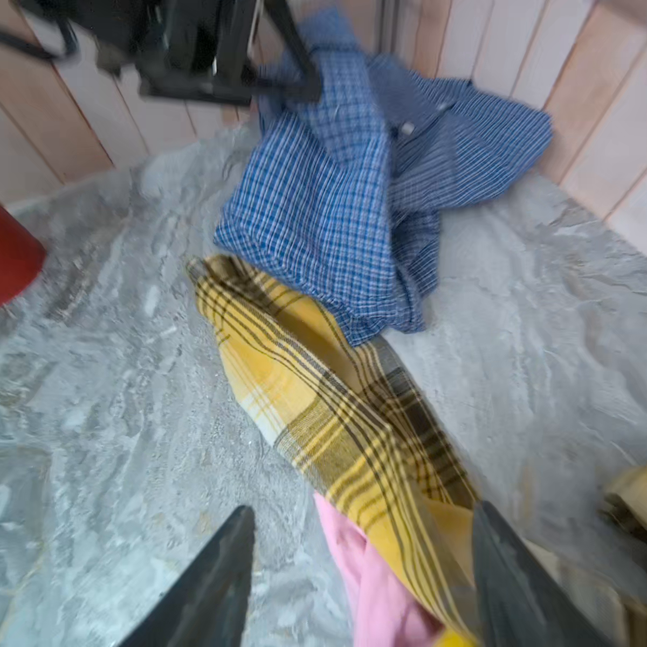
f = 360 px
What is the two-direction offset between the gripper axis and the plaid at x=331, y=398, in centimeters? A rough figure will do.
2 cm left, 8 cm down

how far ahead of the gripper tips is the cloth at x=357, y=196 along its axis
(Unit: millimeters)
about 210 mm

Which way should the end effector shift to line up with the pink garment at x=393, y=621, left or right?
right

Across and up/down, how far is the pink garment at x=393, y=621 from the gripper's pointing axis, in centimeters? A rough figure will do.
2 cm right, 17 cm down

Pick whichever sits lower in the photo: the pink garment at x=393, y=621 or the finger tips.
the pink garment at x=393, y=621

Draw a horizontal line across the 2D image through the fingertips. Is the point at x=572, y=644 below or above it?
below

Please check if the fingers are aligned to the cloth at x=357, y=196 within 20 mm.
no

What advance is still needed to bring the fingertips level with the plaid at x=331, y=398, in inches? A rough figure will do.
about 6 in

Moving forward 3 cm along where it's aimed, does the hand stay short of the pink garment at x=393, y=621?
yes

